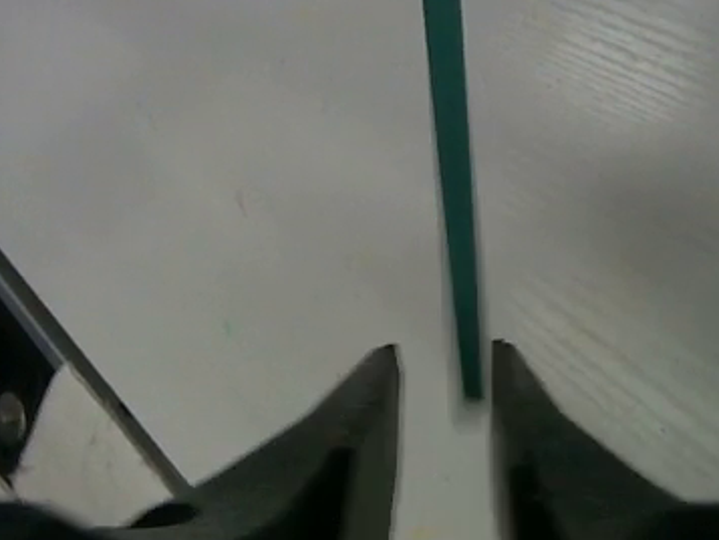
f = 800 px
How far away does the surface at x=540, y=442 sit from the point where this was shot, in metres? 0.093
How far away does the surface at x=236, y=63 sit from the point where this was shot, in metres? 0.375
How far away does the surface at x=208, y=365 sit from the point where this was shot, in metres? 0.378
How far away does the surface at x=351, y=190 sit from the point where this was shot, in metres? 0.323
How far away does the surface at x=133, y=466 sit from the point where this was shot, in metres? 0.409
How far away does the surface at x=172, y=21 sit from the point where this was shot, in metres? 0.410
